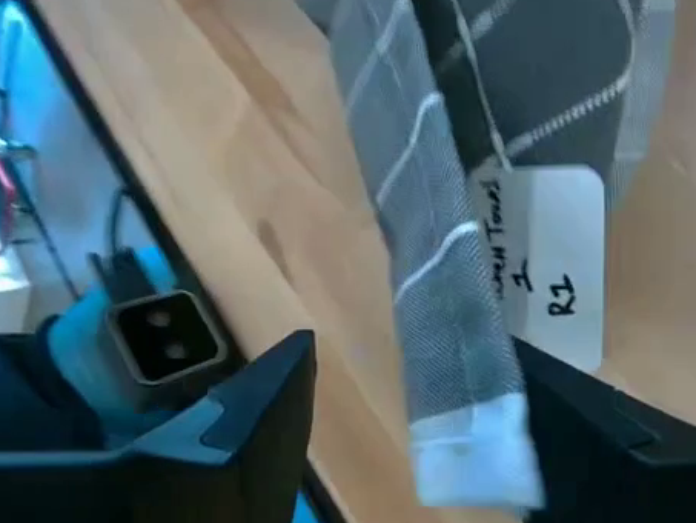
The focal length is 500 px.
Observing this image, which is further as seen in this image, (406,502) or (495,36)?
(406,502)

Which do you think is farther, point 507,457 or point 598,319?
point 598,319

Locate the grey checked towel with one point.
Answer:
(435, 282)

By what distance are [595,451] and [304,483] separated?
19.4cm

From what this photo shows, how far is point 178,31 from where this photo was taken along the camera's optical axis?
0.24 metres

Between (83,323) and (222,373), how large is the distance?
72mm

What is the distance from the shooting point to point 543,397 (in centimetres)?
7.6

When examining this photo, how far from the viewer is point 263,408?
68mm

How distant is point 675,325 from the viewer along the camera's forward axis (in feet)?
0.41

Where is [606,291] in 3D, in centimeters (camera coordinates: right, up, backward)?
(7.1, -0.8, -13.6)

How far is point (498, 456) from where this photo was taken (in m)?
0.08

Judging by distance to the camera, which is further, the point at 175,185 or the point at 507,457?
the point at 175,185

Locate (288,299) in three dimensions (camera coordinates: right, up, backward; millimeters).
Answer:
(-27, -17, -222)

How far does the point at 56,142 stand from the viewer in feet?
7.71

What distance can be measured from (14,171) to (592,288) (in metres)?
3.23

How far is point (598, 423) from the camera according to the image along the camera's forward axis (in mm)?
64

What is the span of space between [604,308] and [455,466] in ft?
0.25

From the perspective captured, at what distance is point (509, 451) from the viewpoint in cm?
8.2

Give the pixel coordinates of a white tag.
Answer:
[550,266]
